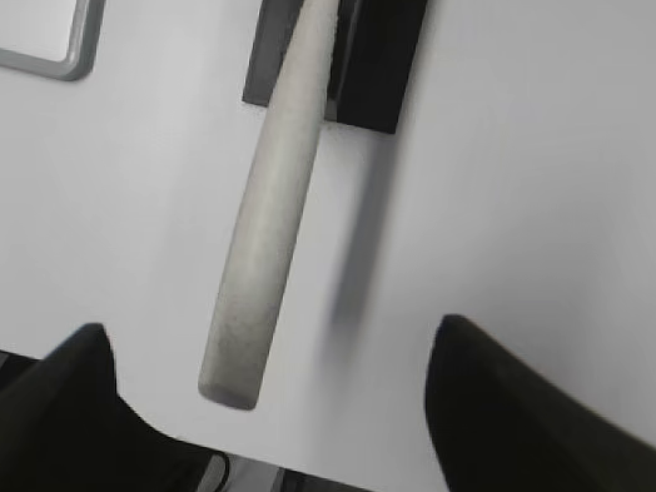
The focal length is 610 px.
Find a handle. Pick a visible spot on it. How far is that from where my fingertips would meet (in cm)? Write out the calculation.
Where the fingertips would meet: at (273, 368), depth ≈ 12.1 cm
Handle: at (269, 215), depth ≈ 17.0 cm
Ahead = object depth - fingertip depth = 17.0 - 12.1 = 4.9 cm
Right of the fingertips ≈ -0.1 cm
Down from the fingertips ≈ -3.2 cm
Distance = √(ahead² + right² + down²) = √(4.9² + (-0.1)² + (-3.2)²) = 5.9 cm
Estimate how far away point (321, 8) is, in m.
0.17
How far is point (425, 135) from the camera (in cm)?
30.3
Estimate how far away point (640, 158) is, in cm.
29.7
